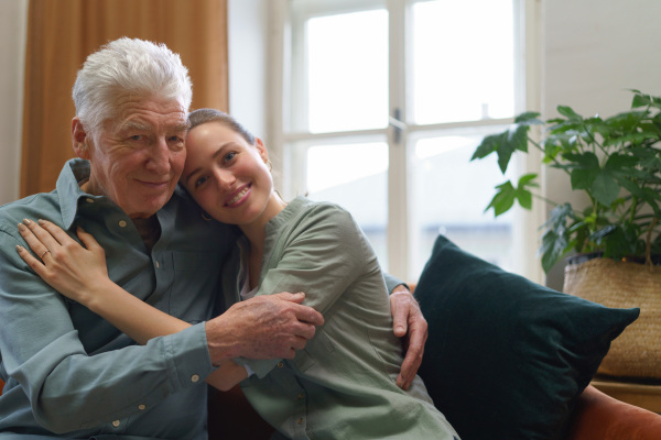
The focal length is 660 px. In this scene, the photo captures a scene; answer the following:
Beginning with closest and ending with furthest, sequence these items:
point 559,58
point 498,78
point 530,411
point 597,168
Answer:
1. point 530,411
2. point 597,168
3. point 559,58
4. point 498,78

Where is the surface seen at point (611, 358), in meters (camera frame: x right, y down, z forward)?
(0.79, 0.39, 1.84)

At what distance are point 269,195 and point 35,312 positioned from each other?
0.55m

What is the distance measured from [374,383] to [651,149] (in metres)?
1.13

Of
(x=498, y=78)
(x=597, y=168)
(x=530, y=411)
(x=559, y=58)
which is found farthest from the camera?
(x=498, y=78)

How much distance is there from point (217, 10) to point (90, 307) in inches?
65.7

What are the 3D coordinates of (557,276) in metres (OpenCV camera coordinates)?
(0.77, 0.19, 2.23)

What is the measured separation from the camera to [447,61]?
282cm

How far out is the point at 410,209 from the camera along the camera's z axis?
277 cm

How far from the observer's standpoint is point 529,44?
2646mm

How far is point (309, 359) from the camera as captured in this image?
1345mm

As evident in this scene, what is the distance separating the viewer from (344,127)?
294 cm

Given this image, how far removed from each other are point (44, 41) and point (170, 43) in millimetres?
532

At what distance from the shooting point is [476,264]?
1690 millimetres

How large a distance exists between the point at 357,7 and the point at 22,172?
1590 mm

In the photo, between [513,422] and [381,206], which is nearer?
[513,422]

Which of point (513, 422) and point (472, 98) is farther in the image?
point (472, 98)

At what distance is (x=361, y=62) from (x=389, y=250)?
87cm

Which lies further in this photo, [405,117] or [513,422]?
[405,117]

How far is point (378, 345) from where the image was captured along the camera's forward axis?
1.40 meters

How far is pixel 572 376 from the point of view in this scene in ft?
4.25

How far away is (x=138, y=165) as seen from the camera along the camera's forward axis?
138cm

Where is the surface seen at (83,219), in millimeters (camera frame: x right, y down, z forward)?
(-529, -1, 1402)
